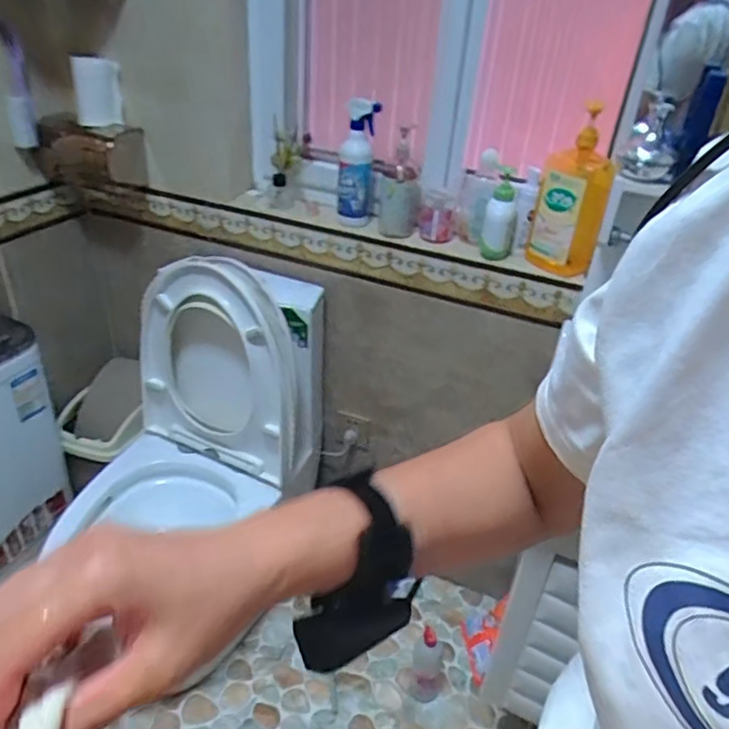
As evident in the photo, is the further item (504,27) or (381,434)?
(381,434)

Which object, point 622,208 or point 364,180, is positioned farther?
point 364,180

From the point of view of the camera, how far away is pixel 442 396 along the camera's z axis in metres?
1.25

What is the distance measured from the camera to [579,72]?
1.26 m

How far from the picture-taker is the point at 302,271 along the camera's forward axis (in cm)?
127.9

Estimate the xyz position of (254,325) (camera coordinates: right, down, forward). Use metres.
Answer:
(-0.202, -0.073, 1.117)

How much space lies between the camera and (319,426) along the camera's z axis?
144.7cm

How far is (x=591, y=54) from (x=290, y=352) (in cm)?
88.1

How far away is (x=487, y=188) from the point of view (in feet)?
3.84

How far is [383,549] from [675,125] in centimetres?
82.1

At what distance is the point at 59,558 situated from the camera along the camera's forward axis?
266 millimetres

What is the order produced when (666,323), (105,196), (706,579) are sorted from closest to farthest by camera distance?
(706,579), (666,323), (105,196)

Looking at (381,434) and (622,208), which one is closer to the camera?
(622,208)

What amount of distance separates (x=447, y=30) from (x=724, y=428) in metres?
1.05

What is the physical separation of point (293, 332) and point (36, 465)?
26.10 inches

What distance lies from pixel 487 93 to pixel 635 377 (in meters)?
1.11

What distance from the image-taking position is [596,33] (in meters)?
1.25

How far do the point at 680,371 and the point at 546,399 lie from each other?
114 mm

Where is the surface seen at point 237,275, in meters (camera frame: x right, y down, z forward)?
(-0.241, -0.169, 1.152)

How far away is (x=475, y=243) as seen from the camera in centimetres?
121.3

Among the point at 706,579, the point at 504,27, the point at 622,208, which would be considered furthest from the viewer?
the point at 504,27

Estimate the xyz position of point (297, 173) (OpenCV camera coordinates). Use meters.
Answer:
(-0.143, -0.407, 1.290)

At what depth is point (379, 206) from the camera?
1.24m
